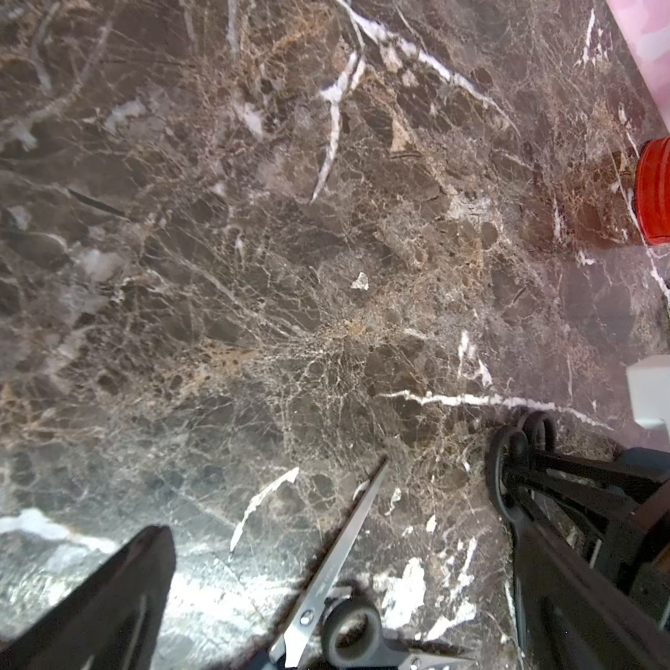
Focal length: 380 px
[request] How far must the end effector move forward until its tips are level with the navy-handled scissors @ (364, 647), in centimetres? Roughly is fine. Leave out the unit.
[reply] 4
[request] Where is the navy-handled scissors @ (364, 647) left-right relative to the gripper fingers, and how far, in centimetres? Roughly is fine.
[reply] 1 right
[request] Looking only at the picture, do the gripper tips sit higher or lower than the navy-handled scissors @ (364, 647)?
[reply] higher
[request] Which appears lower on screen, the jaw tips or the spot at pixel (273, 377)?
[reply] the jaw tips
